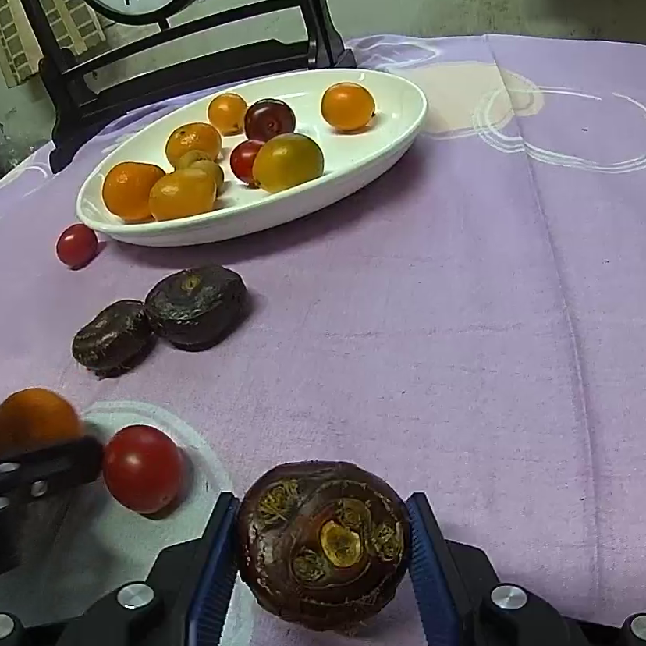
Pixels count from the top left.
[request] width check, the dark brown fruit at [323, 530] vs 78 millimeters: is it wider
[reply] No.
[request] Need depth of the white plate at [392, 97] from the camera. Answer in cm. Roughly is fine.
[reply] 31 centimeters.
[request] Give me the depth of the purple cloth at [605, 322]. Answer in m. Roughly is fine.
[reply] 0.17 meters.
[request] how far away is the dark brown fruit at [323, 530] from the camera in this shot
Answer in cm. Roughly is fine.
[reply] 10 centimeters.
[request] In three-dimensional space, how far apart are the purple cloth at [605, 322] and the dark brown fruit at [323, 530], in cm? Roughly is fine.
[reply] 14 centimeters.
